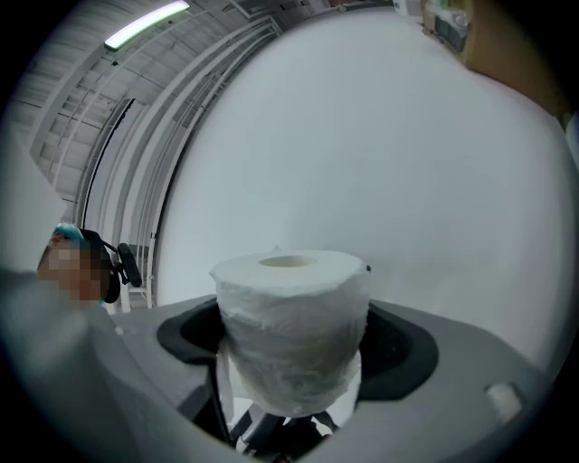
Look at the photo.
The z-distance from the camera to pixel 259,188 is 39.0 cm.
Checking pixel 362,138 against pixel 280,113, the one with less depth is pixel 362,138.
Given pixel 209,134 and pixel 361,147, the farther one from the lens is pixel 209,134.
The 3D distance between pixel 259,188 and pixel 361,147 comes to 28.9 cm.
